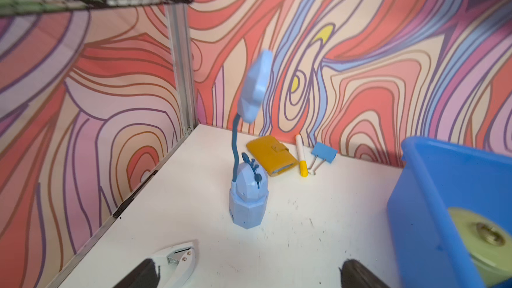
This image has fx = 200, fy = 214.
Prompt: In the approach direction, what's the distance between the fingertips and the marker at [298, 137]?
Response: About 41.4 centimetres.

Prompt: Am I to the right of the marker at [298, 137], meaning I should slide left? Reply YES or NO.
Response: NO

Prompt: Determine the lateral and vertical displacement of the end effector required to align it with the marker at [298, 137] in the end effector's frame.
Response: The alignment correction needed for the marker at [298, 137] in the gripper's frame is 13.1 centimetres to the right and 9.0 centimetres down.

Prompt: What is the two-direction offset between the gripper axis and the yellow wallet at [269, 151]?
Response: Move 4.8 centimetres to the right and 9.4 centimetres down.

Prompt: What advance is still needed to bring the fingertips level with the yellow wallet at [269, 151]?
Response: Estimated 33.8 centimetres.

